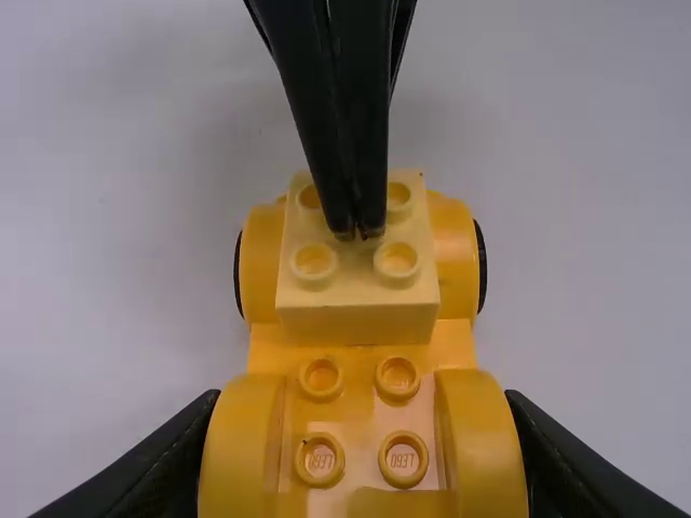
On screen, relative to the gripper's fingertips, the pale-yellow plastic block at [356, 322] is higher.
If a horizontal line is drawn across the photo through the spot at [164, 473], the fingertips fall above it.
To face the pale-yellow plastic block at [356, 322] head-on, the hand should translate 0.000 m left and 0.023 m up.
